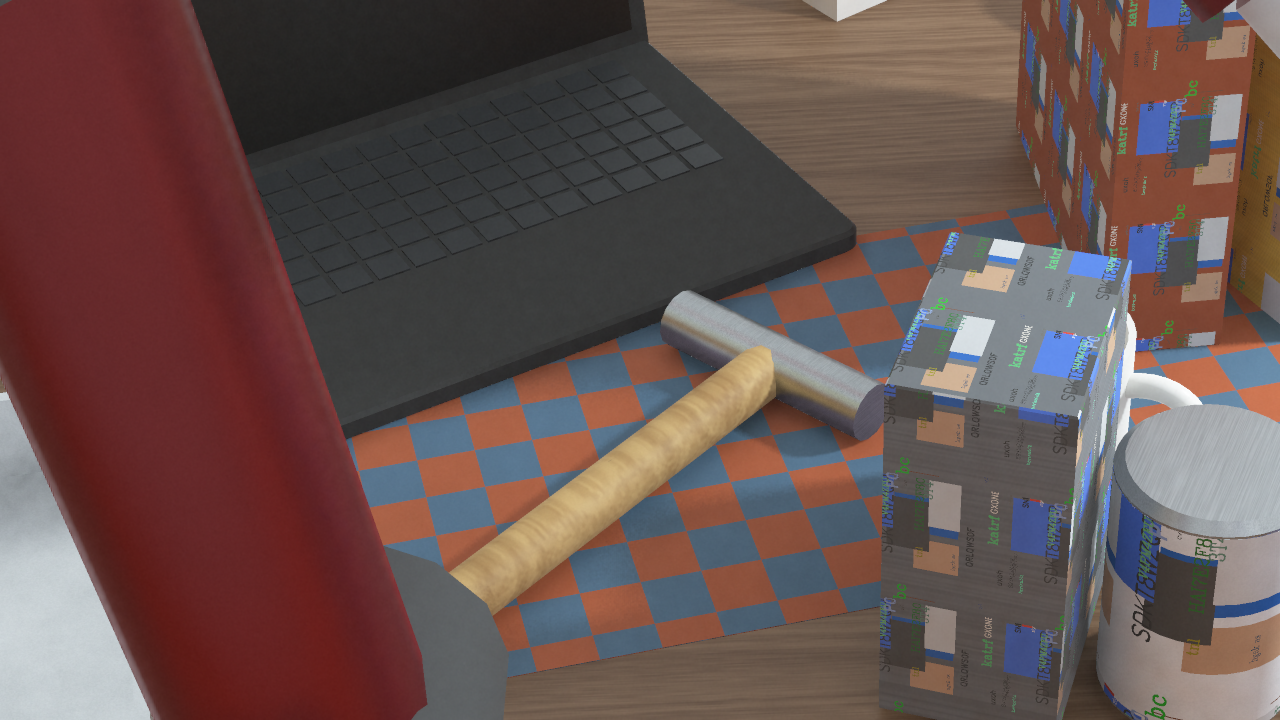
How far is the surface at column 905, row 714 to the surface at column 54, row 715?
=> 33 centimeters
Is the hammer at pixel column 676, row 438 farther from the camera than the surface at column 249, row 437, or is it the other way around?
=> the hammer at pixel column 676, row 438
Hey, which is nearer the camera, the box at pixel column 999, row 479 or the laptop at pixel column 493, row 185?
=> the box
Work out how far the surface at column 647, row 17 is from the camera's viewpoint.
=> 144 centimeters
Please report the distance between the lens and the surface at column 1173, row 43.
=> 108 centimeters
